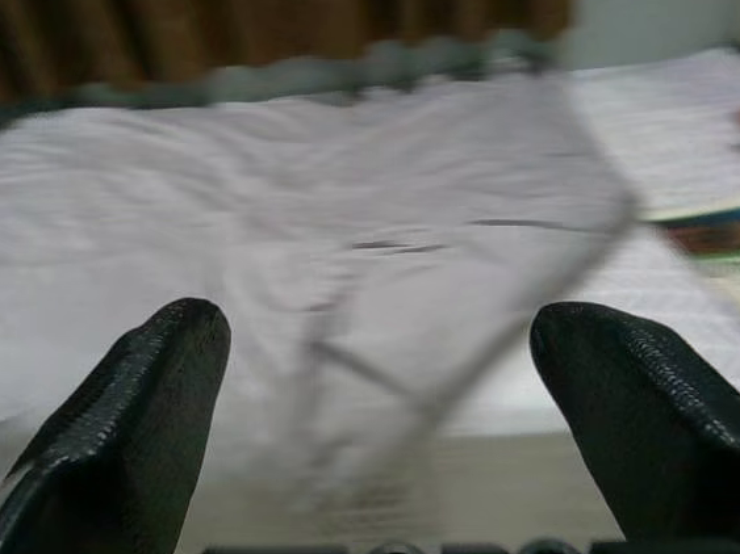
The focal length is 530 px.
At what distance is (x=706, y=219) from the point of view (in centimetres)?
64.1

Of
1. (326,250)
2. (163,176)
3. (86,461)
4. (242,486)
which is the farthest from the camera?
(163,176)

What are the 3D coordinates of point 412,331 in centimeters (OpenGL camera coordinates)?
(3.8, -5.0, -48.2)

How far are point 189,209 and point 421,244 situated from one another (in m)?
0.410

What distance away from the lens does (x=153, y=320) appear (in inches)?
3.43

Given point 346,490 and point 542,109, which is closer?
point 346,490

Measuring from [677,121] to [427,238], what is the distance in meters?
0.570

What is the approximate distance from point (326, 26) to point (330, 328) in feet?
2.560

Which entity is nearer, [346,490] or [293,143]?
[346,490]

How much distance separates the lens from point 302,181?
86.6cm

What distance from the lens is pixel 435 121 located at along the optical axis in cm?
98.7

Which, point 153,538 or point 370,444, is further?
point 370,444

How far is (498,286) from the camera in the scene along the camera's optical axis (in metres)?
0.520

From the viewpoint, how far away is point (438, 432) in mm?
456

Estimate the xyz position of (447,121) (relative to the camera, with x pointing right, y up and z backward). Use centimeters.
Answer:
(14.1, 28.4, -97.9)

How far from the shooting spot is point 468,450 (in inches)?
18.30

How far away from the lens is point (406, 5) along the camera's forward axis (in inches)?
41.04

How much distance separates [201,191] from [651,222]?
658 mm

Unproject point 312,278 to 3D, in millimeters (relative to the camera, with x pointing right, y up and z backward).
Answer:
(-61, -3, -557)

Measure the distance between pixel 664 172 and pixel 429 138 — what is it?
36.8 centimetres

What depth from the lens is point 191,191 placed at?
87.1 centimetres

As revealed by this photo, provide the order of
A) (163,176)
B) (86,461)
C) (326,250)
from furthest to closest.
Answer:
(163,176)
(326,250)
(86,461)

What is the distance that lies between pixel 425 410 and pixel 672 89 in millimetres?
889
